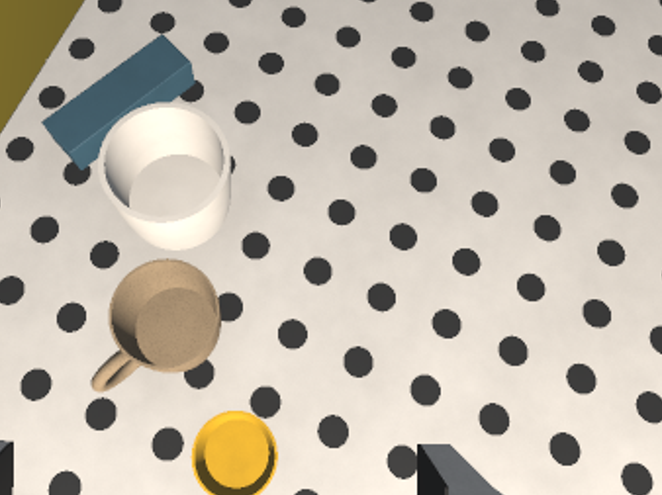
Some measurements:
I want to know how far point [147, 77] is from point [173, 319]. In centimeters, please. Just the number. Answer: 20.7
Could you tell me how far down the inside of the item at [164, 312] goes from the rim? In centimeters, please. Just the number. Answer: 7.2
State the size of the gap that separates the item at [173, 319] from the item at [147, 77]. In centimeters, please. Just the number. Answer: 12.6
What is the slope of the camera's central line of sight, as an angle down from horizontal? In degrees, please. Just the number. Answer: 73
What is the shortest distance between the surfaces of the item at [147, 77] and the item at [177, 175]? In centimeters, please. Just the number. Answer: 3.0
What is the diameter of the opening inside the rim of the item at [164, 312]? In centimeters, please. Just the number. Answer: 7.2
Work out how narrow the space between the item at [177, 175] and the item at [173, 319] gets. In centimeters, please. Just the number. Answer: 2.4
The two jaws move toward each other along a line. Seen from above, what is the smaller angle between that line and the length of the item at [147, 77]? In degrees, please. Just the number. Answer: 43
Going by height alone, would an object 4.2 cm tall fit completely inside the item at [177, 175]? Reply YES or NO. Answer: YES.
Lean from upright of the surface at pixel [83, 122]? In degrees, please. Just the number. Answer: 90
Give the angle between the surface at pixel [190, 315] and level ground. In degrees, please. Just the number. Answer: 0
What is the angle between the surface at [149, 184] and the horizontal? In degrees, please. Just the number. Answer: 0
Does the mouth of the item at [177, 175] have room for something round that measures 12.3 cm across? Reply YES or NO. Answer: NO.
